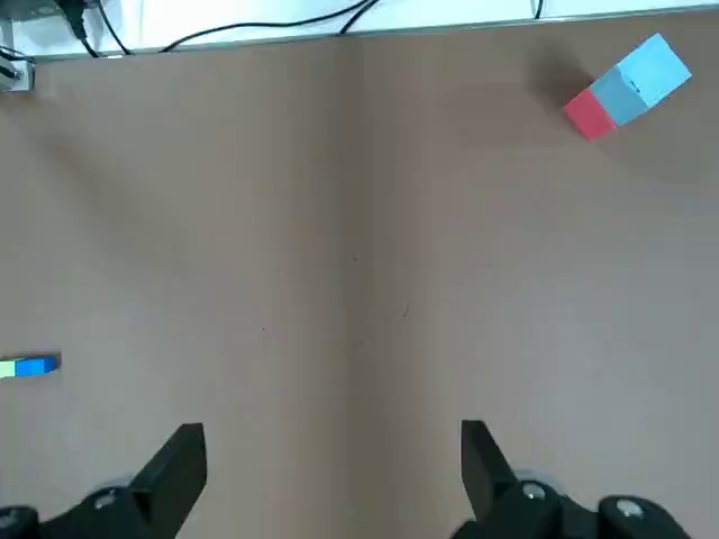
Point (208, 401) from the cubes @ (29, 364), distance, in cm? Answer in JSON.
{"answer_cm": 23.5}
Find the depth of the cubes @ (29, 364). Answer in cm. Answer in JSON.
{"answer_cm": 56.4}
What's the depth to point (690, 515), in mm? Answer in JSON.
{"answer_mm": 565}
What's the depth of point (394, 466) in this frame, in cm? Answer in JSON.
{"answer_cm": 57.5}
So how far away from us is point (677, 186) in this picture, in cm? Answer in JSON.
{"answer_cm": 56.4}
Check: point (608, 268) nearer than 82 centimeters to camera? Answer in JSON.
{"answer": true}
